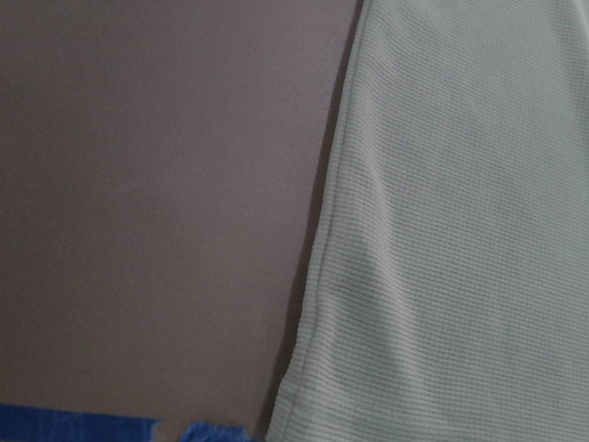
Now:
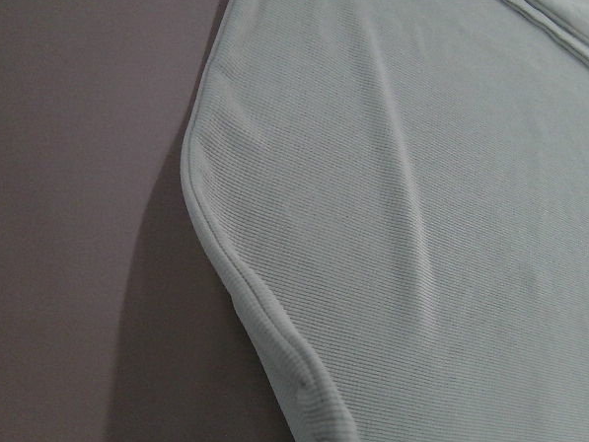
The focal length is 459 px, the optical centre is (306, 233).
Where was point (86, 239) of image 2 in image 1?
[268, 129]
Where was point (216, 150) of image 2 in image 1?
[394, 34]
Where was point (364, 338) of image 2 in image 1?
[564, 256]
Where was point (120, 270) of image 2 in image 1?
[305, 165]
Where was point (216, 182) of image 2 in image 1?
[396, 70]
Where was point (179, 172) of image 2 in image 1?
[356, 57]
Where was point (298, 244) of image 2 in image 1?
[486, 144]
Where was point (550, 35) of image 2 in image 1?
out of view
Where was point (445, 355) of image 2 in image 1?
out of view
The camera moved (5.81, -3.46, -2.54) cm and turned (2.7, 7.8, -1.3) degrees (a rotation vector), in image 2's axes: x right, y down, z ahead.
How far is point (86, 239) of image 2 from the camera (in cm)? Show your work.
Same point in image 1: (268, 129)
Lens distortion: small
With the camera's turn undone = (268, 129) rotated by (-2.7, -7.8, 1.3) degrees = (207, 148)
Disparity in x = 207 - 86 = 121 px
Pixels from centre = 207 - 306 = -99 px
Depth = (focal length * move right - pixels from centre * move ahead) / disparity = (459 * 5.81 - (-99) * (-2.54)) / 121 = (2666.79 - 251.46) / 121 = 2415.33 / 121 = 20.0 cm
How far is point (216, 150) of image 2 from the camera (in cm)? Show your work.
Same point in image 1: (394, 34)
Lens distortion: small
With the camera's turn undone = (394, 34) rotated by (-2.7, -7.8, 1.3) degrees = (334, 64)
Disparity in x = 334 - 216 = 118 px
Pixels from centre = 334 - 306 = 28 px
Depth = (focal length * move right - pixels from centre * move ahead) / disparity = (459 * 5.81 - 28 * (-2.54)) / 118 = (2666.79 - (-71.12)) / 118 = 2737.91 / 118 = 23.2 cm
